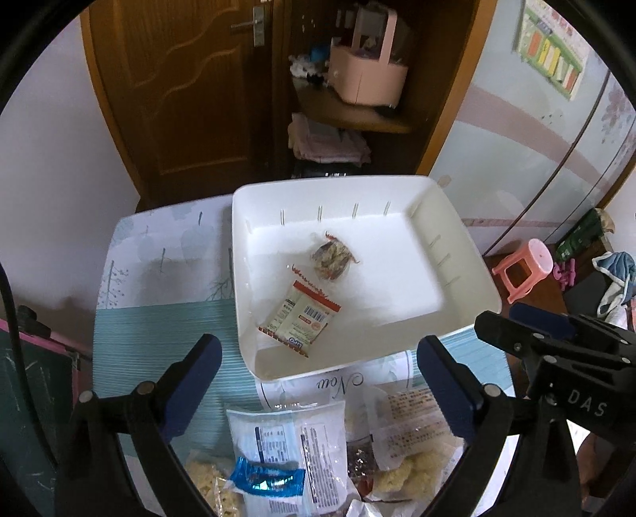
[request] will need to grip the red-edged packet seen at <300, 323>, how wide is it
[A] 2.7 centimetres [B] 5.9 centimetres
[reply] [B] 5.9 centimetres
[request] The blue-striped packet seen at <278, 449> or the red-edged packet seen at <300, 323>: which one is farther away from the camera?
[A] the red-edged packet [B] the blue-striped packet
[reply] [A] the red-edged packet
[request] Next, the distance between the red-edged packet seen at <300, 323> and the blue-striped packet seen at <278, 449>.
[A] 30.4 centimetres [B] 15.3 centimetres
[reply] [B] 15.3 centimetres
[request] Give me the range from the camera to the white bin seen at <469, 259>.
[A] 16.3 centimetres [B] 29.7 centimetres [C] 99.0 centimetres [D] 54.2 centimetres
[reply] [B] 29.7 centimetres
